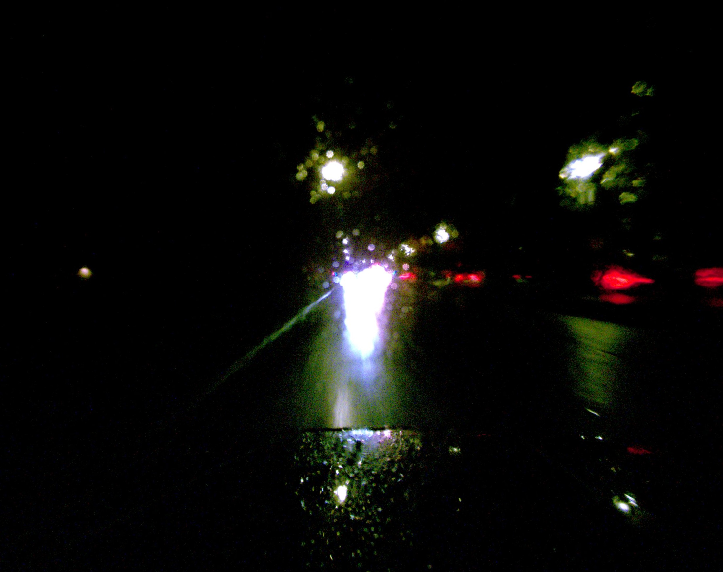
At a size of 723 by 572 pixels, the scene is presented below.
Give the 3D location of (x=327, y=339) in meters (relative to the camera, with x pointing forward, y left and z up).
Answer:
(7.82, 0.91, -1.40)

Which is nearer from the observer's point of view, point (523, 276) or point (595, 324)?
point (595, 324)

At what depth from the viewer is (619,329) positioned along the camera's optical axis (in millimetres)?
7935

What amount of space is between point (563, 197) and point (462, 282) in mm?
21166

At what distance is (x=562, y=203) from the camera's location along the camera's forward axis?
41.7 meters

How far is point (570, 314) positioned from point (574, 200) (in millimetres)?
38257

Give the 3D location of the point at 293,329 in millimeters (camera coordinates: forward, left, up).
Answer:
(9597, 2217, -1389)

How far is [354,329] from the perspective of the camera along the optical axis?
9168mm

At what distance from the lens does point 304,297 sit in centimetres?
2115

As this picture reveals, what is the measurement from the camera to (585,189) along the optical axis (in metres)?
37.6

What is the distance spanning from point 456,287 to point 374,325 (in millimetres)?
16041

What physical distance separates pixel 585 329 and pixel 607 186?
36.8m

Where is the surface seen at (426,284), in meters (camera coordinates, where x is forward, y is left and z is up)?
(31.78, -6.86, 0.18)

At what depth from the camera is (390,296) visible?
21.1 m

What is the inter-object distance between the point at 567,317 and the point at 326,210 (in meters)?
16.6

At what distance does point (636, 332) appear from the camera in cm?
746

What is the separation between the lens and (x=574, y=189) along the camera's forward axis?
3956 cm

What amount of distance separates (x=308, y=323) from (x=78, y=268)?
3516cm

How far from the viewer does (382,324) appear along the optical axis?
9.89 m
